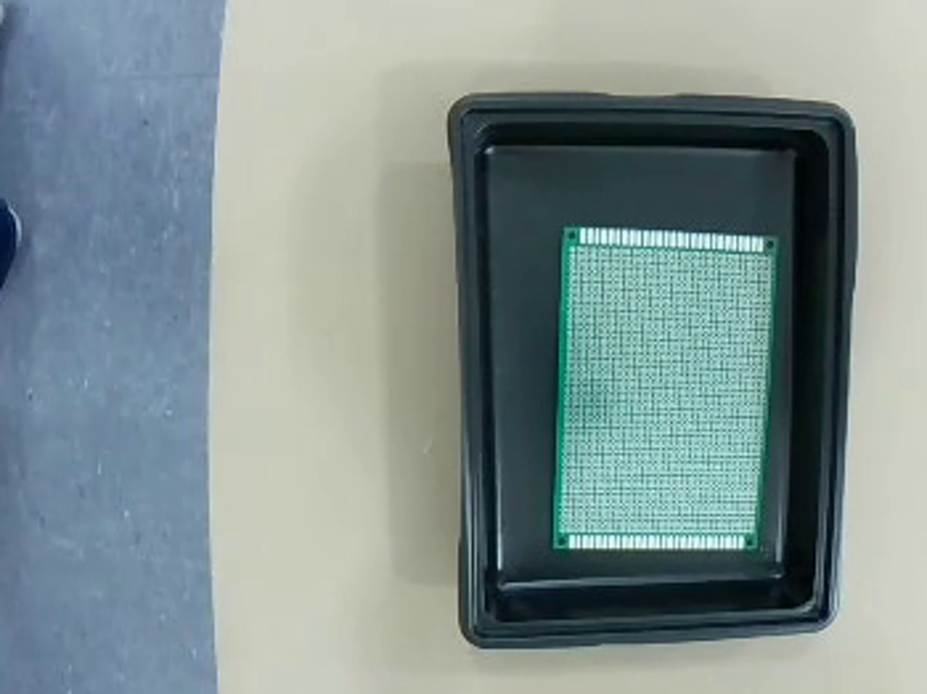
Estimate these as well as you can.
How far is the placed BCB at (668, 390) from me, looking through this camera? Answer in a sentence.
It's roughly 348 mm from the lens.
Does the placed BCB at (668, 390) measure less than 40 mm from side to side? (yes/no)
No.
Give me a length estimate for the placed BCB at (668, 390). Tell me briefly.
119 mm or so.
